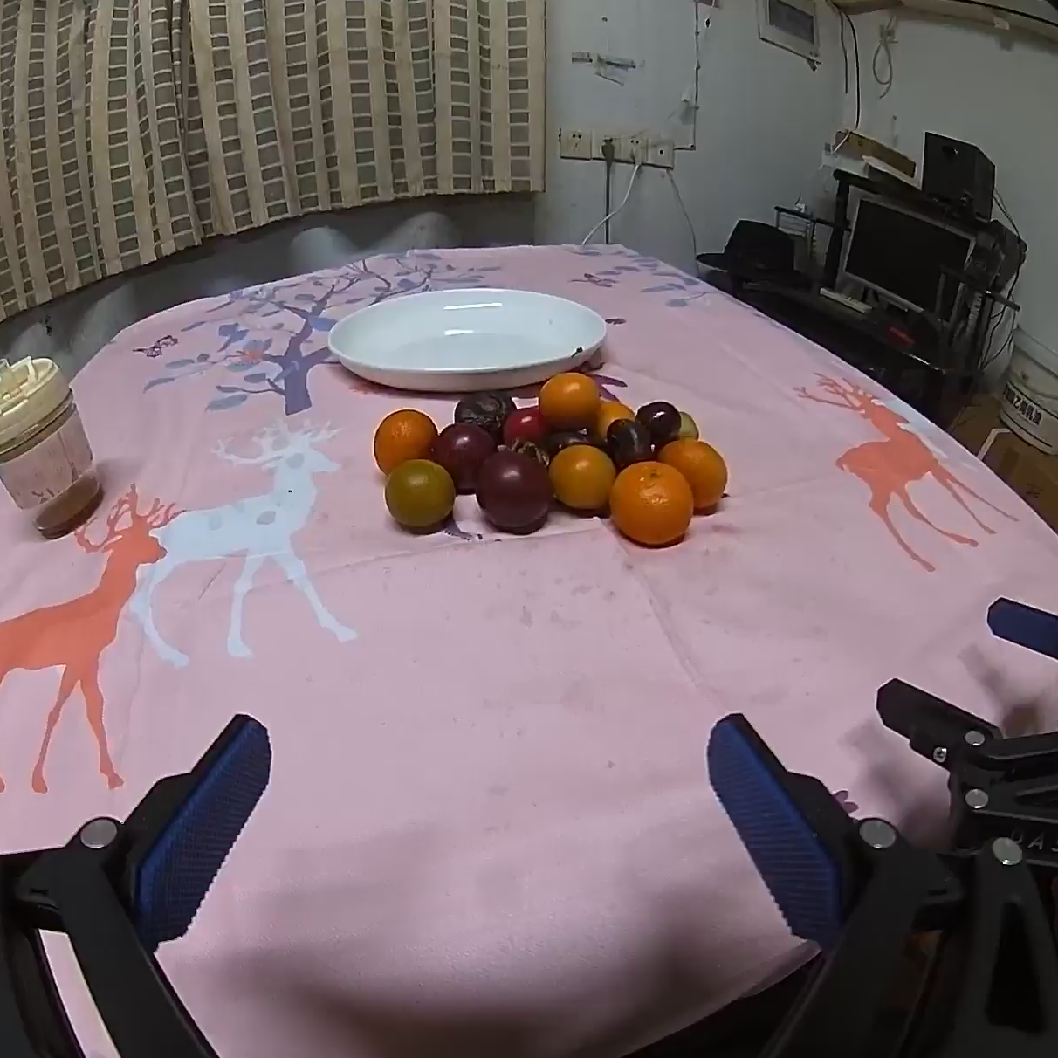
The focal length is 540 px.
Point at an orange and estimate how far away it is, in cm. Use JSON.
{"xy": [652, 499], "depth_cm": 26.6}
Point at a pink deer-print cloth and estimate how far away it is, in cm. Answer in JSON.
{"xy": [487, 882], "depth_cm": 15.6}
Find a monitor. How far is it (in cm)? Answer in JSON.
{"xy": [895, 255], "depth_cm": 100.1}
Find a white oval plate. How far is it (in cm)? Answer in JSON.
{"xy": [458, 338], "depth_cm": 50.7}
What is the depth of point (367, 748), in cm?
20.1
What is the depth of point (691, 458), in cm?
28.4
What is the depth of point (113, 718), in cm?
20.7
